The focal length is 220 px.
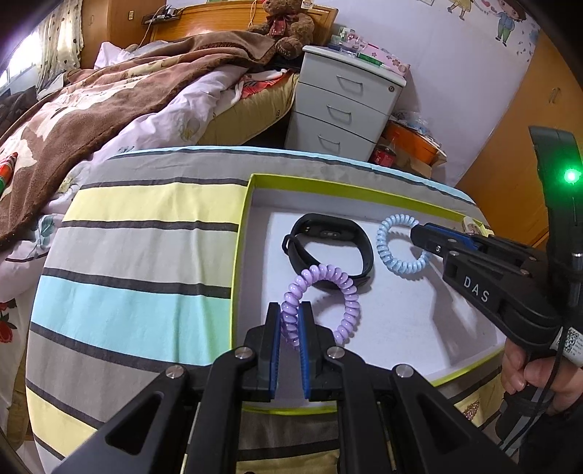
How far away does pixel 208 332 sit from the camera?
0.121m

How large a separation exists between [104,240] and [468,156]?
1.562 meters

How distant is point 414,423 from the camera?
39 millimetres

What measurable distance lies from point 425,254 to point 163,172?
25.3cm

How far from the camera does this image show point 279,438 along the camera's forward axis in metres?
0.095

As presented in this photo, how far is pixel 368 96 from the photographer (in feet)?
2.118

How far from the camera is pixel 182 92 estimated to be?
39.4cm

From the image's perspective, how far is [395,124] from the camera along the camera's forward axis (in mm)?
881

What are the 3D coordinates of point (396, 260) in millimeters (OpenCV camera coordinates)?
(88, 8, 167)

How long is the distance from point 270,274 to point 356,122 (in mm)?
849

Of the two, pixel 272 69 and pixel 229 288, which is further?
pixel 272 69

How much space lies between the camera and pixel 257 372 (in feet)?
0.227

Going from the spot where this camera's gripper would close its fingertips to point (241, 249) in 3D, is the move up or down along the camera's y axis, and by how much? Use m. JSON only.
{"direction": "up", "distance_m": 0.036}

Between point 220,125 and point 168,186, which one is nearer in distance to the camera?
point 168,186

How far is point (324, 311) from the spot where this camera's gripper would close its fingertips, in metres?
0.026

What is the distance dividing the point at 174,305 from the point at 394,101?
896 mm

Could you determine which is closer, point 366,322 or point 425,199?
point 366,322

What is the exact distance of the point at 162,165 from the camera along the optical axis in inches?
7.49

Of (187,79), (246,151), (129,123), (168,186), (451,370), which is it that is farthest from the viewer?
(187,79)

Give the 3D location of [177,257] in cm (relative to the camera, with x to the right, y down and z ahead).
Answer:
(-7.7, 0.5, 14.2)

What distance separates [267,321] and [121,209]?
6.43 inches

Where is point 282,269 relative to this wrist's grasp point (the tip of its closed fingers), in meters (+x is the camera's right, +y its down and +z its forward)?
(-0.004, -0.022, 0.022)

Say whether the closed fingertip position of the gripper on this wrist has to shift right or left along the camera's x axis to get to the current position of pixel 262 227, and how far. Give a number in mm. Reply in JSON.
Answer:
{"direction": "left", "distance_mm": 19}

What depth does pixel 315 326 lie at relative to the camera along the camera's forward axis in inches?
3.67

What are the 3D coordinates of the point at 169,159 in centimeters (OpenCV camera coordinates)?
(-12.3, -9.5, 19.6)

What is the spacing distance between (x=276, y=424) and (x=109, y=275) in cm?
14.8

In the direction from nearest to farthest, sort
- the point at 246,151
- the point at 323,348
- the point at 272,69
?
the point at 323,348 → the point at 246,151 → the point at 272,69
